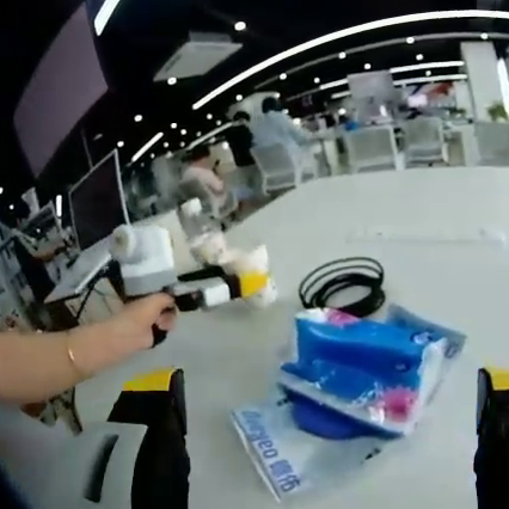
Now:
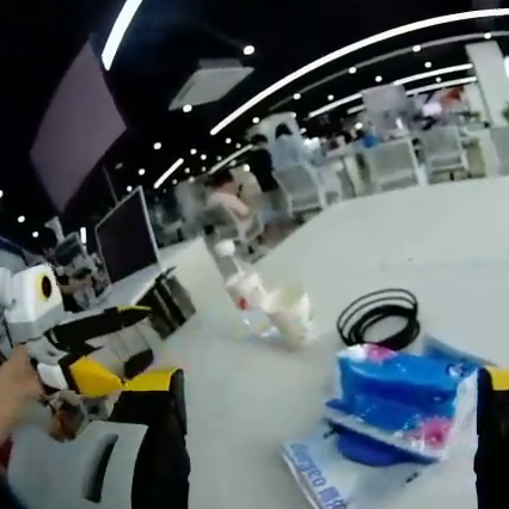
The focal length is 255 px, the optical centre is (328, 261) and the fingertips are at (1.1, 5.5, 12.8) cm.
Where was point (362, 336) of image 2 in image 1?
[324, 302]
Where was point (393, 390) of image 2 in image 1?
[353, 354]
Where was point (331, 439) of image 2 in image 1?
[285, 407]
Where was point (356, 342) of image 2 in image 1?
[317, 306]
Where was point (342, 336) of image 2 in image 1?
[303, 301]
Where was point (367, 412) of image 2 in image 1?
[325, 379]
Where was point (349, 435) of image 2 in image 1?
[305, 404]
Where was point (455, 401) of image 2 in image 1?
[419, 369]
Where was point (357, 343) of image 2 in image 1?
[318, 307]
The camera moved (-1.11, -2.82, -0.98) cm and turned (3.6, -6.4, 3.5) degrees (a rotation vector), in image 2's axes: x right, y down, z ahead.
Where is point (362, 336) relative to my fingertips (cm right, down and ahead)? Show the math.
Match in image 1: (324, 302)
Lens distortion: too large to triangulate
Estimated depth ~ 32.9 cm
Right of the camera ~ 4.5 cm
Down from the camera ~ 10.0 cm
From the fingertips = (right, down, depth) - fingertips = (4.5, 10.0, 32.9) - (1.1, 5.5, 12.8) = (3.4, 4.5, 20.1) cm
Between the fingers? no
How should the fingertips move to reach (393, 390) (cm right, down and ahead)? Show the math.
Match in image 1: (353, 354)
Lens distortion: too large to triangulate
Estimated depth ~ 20.2 cm
Right of the camera ~ 5.8 cm
Down from the camera ~ 11.5 cm
From the fingertips = (right, down, depth) - fingertips = (5.8, 11.5, 20.2) - (1.1, 5.5, 12.8) = (4.7, 6.0, 7.4) cm
Between the fingers? no
